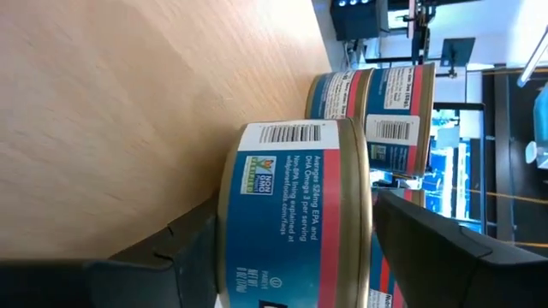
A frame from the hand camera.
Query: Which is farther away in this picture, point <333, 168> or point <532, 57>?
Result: Point <532, 57>
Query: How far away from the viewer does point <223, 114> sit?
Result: About 120mm
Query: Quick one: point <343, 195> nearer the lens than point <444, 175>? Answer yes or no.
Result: Yes
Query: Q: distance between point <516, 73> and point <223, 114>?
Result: About 4898mm
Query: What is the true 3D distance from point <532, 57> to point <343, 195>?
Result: About 4652mm
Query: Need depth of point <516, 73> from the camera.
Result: About 3647mm
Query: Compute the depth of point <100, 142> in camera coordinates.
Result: About 74mm
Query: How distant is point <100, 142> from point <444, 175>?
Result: About 4534mm
